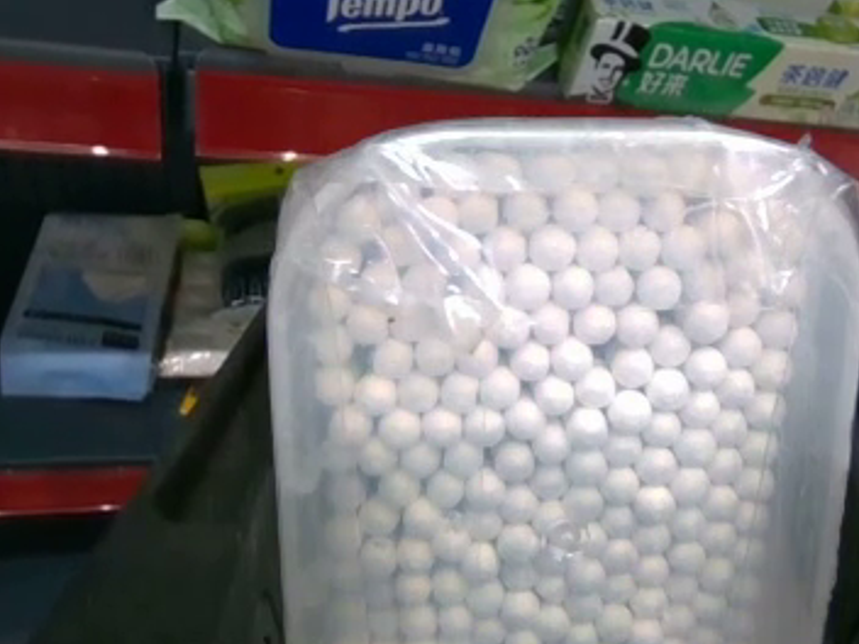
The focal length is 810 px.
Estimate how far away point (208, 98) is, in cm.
38.3
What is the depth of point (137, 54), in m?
0.373
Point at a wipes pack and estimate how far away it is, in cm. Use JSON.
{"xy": [79, 337], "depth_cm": 69.8}
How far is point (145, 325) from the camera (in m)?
0.720
